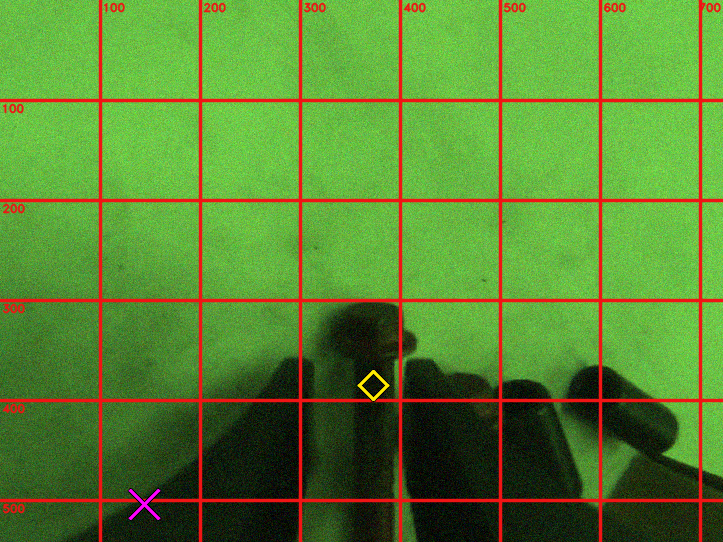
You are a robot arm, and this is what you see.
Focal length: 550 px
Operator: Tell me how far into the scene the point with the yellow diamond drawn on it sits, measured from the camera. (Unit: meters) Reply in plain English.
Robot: Roughly 0.124 m from the viewpoint.
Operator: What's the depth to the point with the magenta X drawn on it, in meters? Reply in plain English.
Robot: It's 0.066 m away.
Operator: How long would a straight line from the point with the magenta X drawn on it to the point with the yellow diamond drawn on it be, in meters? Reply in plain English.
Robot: The distance is about 0.064 m.
